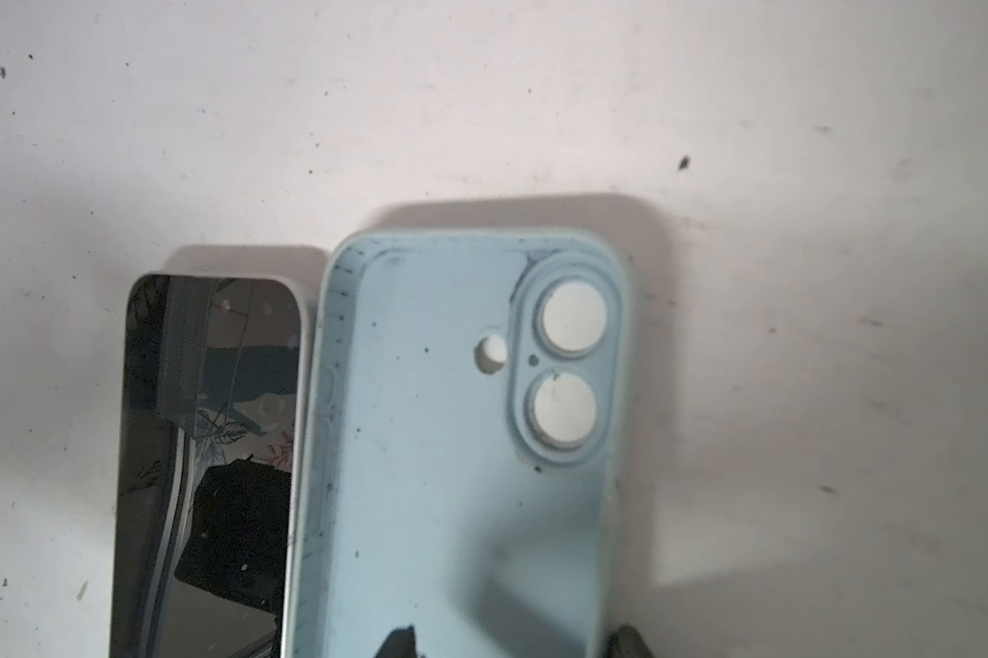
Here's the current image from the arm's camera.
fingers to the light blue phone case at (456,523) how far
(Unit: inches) 1 in
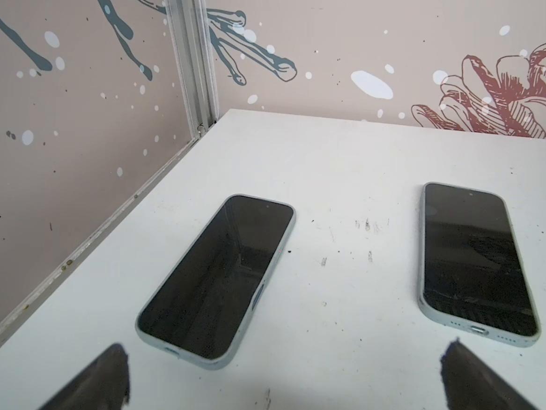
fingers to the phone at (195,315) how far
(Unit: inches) 6 in
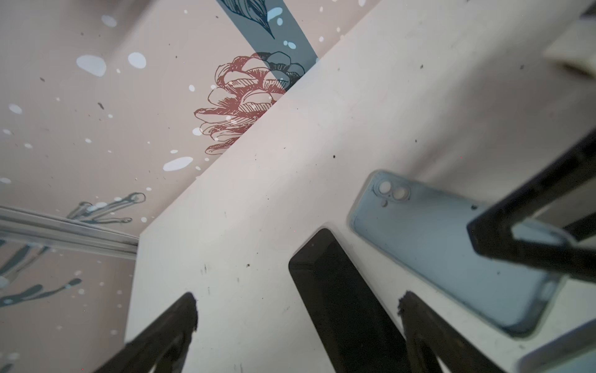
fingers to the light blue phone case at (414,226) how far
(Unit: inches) 6 in
